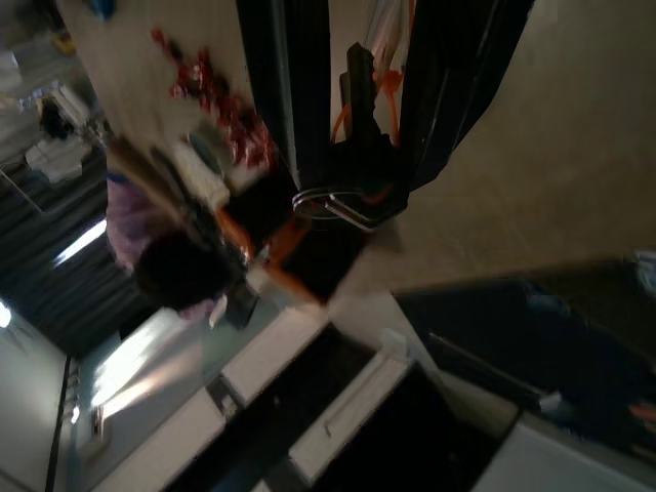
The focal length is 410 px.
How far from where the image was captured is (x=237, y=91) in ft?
1.316

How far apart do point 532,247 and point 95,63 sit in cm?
86.4

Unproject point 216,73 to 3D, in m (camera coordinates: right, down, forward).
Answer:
(-0.114, -0.183, 0.410)

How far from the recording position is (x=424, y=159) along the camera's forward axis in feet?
0.276

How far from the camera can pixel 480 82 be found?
0.227ft

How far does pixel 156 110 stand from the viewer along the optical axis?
65.3cm

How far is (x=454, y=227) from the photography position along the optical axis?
31.6 centimetres

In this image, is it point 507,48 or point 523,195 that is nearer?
point 507,48

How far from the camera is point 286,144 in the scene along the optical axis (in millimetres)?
76

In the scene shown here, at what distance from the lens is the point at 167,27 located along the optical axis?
1.397 feet

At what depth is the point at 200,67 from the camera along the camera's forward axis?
0.427 meters

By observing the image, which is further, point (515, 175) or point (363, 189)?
point (515, 175)

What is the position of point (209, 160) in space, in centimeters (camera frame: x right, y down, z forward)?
(-17.8, -13.8, 60.3)

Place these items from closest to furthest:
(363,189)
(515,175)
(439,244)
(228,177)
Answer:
(363,189) → (515,175) → (439,244) → (228,177)

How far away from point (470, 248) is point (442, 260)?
0.147ft

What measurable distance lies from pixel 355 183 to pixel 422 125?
0.063 ft

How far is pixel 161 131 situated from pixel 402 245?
1.789 ft
